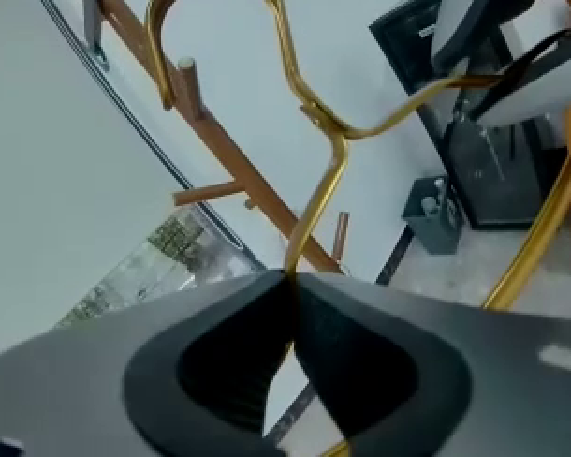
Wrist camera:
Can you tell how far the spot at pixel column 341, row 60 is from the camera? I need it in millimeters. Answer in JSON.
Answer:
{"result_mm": 1136}
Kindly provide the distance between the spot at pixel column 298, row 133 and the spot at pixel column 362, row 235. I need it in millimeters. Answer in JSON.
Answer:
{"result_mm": 534}
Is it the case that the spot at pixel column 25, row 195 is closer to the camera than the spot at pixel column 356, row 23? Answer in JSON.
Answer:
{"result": true}
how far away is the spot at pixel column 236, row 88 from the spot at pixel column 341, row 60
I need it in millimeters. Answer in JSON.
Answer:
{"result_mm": 584}
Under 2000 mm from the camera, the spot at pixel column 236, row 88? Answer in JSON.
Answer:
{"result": true}
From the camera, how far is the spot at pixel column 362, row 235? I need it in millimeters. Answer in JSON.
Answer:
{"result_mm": 1264}
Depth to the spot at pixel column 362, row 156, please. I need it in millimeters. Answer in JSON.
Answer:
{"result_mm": 1217}
